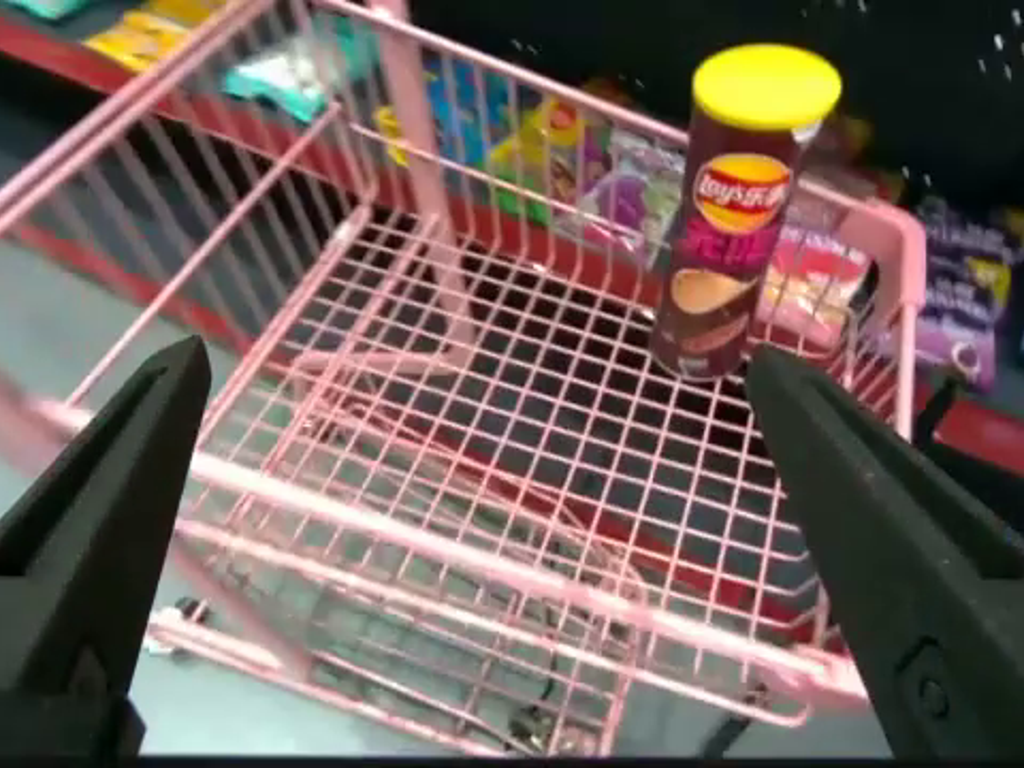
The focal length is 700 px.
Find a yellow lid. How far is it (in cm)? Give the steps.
Position in the image: (764, 90)
Opposite edges: (692, 87), (841, 87)
Size in the image = 841 - 692 = 149 px
Actual size ≈ 7.2 cm
Depth = focal length * actual size / size in the image = 700 * 7.2 / 149 = 33.8 cm
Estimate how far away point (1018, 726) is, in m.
0.07
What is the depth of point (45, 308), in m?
1.25
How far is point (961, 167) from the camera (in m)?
0.73
